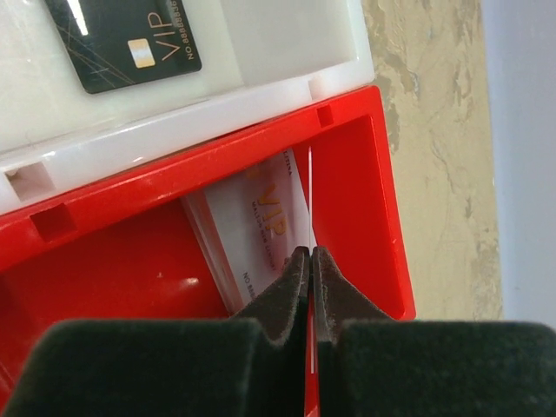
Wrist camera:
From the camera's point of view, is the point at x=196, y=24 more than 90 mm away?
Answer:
yes
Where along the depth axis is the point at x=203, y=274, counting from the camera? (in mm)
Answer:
197 mm
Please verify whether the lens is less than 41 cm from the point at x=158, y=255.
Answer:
yes
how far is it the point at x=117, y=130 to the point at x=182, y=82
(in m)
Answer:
0.095 m
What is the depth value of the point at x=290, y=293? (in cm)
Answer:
9.4 cm
